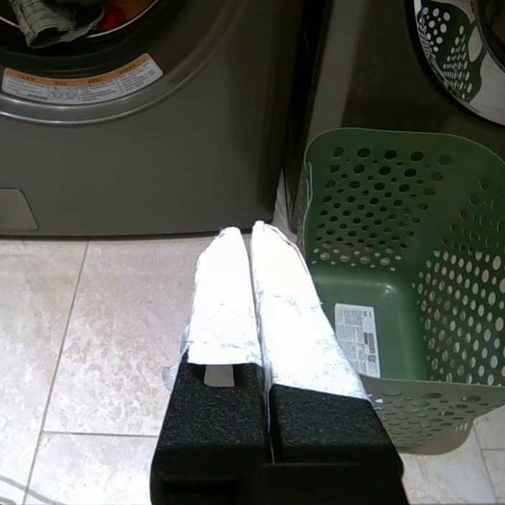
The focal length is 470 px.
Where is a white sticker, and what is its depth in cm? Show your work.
Position in the image: (100, 88)
Edges: (2, 90), (162, 74)
Apparent size = √((162 − 2)² + (90 − 74)²) = 161 px
True size ≈ 24.2 cm
Distance = focal length × true size ÷ apparent size = 470 × 24.2 ÷ 161 = 70.6 cm
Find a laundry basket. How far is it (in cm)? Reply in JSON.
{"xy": [447, 316], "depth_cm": 71.8}
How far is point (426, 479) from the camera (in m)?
0.67
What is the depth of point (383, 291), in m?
0.85
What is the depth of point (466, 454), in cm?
68.5
